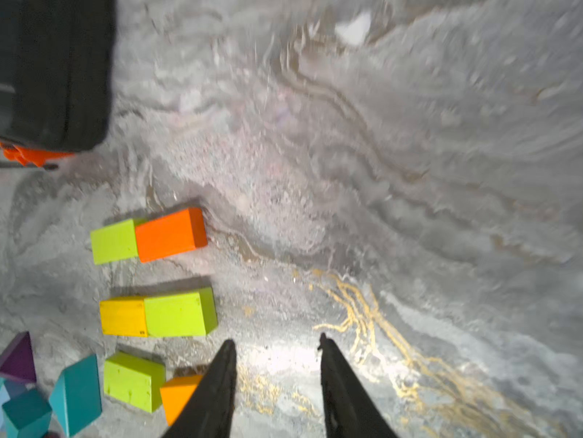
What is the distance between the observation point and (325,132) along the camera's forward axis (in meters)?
0.16

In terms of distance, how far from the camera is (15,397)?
265 mm

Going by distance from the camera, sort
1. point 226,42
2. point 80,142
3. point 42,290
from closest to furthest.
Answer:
point 226,42
point 80,142
point 42,290

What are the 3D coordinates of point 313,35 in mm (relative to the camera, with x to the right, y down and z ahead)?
(14, -112, 158)

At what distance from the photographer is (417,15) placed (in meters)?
0.14

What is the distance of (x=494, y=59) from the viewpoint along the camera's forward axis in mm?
128

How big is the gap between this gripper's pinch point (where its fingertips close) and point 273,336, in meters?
0.09

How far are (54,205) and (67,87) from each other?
0.464 ft

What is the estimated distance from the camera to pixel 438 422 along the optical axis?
0.472 feet

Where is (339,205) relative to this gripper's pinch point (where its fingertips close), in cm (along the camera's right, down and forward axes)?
(3.4, -5.7, 6.1)

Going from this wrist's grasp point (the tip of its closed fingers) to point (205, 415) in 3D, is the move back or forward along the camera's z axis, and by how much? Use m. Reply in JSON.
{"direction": "back", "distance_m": 0.035}

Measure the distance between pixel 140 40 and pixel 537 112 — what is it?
28.9 cm

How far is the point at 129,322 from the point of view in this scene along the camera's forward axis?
0.670 feet

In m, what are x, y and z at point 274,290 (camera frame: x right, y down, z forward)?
(-0.013, 0.047, 0.174)

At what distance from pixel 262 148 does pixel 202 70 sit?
0.08m

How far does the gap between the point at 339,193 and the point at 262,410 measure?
0.15m

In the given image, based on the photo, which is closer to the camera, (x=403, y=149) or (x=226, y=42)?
(x=403, y=149)

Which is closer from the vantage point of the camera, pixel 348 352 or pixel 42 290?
pixel 348 352

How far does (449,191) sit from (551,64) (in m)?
0.07

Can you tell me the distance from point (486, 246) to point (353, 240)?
0.07 m

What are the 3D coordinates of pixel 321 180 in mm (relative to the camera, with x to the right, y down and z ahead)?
(19, -24, 160)

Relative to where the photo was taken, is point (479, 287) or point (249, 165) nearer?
point (479, 287)

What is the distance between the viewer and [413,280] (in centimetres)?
14.5

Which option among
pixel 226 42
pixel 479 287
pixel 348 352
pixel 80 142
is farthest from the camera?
pixel 80 142

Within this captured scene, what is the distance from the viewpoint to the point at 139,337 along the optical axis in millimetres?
221

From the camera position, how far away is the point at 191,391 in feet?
0.61

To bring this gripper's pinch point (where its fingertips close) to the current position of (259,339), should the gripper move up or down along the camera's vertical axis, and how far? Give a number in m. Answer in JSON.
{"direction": "down", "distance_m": 0.033}
